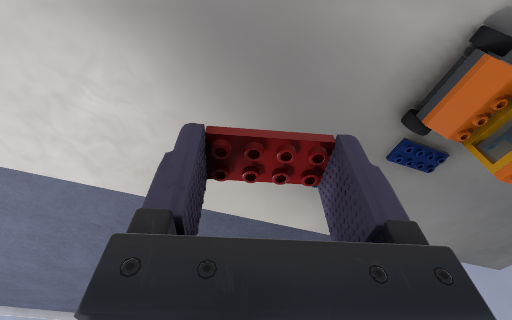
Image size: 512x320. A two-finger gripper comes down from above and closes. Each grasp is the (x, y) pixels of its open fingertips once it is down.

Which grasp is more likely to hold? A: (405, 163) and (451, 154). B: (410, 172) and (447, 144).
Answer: B

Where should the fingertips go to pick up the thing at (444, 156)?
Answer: [[378, 156], [451, 158]]

